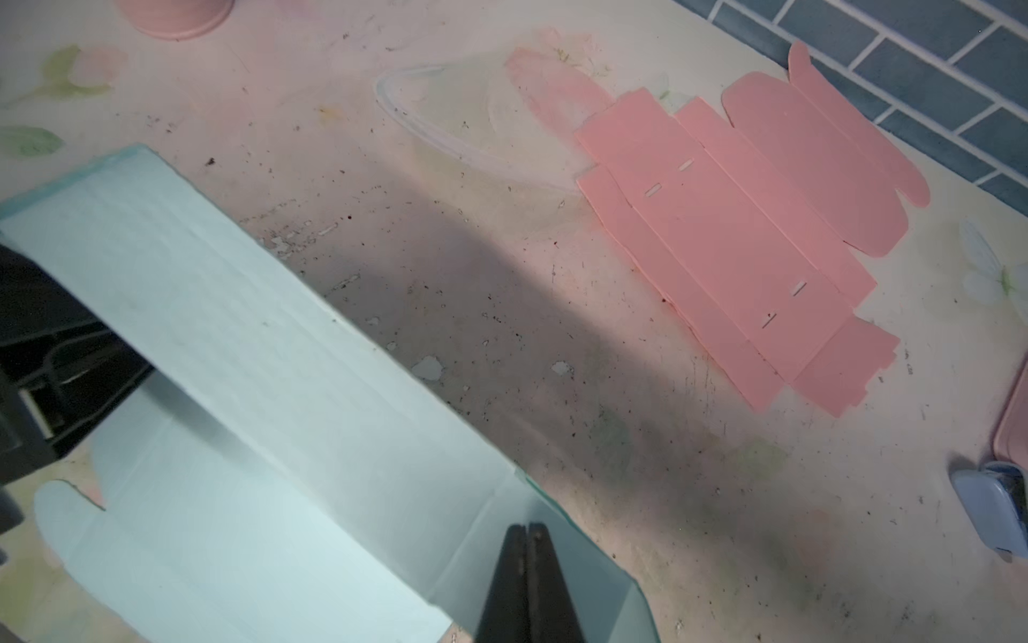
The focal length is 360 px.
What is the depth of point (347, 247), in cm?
28.8
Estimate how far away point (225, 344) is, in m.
0.093
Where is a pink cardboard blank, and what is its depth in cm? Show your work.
Location: (808, 81)
Edges: (788, 54), (926, 205)
Span in the image = √((926 − 788)² + (205 − 54)²) = 205 px
Real span ≈ 20.0 cm
Distance = focal length × real span / span in the image = 360 × 20.0 / 205 = 35.1 cm
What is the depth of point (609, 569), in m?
0.095
